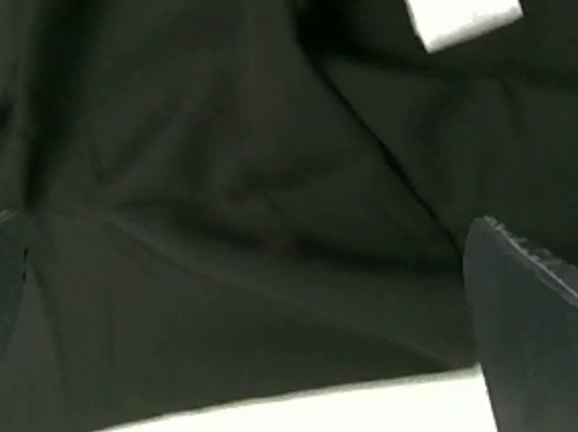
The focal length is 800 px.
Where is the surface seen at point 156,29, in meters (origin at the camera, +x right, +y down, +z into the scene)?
(-0.057, -0.081, 0.335)

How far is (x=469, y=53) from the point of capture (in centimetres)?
24.9

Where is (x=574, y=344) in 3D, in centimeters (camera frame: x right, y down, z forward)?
(3.5, 1.5, 9.9)

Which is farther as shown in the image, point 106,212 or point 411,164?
point 106,212

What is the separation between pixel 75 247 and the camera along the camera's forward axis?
392 mm

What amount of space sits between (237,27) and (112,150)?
0.098 meters

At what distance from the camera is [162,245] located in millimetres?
327

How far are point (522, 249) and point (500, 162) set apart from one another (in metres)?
0.128

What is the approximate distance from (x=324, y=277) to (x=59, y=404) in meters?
0.207

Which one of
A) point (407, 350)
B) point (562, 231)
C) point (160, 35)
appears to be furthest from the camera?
point (160, 35)

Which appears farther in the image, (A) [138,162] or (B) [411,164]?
(A) [138,162]

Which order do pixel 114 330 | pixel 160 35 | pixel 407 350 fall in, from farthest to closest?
pixel 114 330 → pixel 160 35 → pixel 407 350

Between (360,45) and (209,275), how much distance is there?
0.106 metres

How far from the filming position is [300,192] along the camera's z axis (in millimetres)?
292

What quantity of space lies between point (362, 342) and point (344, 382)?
1.9 cm

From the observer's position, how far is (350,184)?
0.906 feet

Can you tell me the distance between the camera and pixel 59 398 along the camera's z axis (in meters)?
0.423

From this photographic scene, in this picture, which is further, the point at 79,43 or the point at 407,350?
the point at 79,43

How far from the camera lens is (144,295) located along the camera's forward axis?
0.363 m

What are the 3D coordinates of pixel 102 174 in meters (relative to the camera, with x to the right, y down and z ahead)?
(-0.087, -0.020, 0.369)

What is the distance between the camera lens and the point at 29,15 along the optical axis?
1.211ft

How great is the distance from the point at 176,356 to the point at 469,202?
0.527 feet

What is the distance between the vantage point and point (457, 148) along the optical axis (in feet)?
0.830
